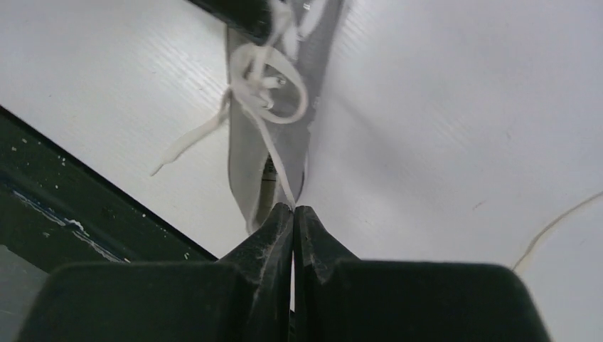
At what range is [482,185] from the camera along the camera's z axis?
10.85 inches

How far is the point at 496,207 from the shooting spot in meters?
0.283

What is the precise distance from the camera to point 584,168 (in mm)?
266

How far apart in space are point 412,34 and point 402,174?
0.115 meters

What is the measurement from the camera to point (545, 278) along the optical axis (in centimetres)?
30.8

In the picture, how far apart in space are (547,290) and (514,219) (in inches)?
3.82

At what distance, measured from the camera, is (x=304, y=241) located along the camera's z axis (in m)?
0.094

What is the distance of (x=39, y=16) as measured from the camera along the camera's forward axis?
23.9 centimetres

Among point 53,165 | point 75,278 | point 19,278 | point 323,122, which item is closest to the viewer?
point 75,278

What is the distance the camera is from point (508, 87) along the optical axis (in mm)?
245

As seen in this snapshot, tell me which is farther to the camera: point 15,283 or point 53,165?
point 15,283

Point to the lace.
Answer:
(279,169)

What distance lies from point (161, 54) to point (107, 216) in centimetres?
16.8

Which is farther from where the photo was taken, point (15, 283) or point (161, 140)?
point (15, 283)

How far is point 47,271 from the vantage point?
0.324m

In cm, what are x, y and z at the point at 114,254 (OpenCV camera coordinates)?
(-19.1, 8.7, 31.5)

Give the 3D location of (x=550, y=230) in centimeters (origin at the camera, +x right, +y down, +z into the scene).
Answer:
(23.9, 5.8, 28.9)

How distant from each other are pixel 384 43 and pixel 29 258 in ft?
1.334
